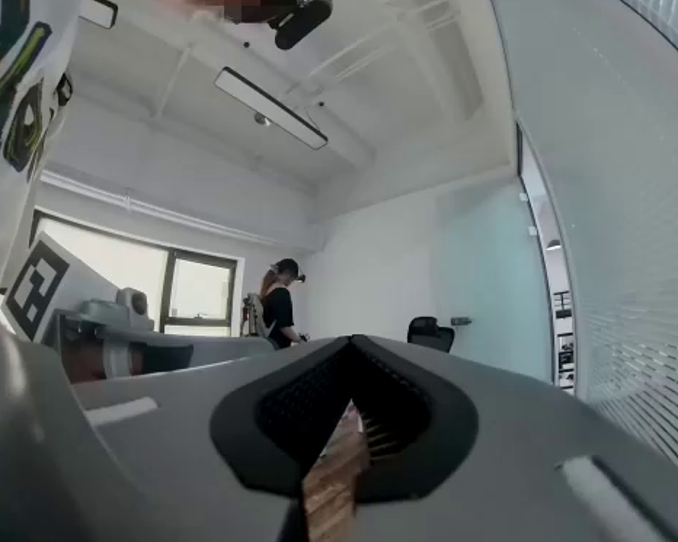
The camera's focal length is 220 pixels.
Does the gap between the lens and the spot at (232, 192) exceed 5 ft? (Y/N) Y.
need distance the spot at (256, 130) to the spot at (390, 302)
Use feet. 9.6 ft.
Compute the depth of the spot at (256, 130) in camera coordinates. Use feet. 8.4 ft.
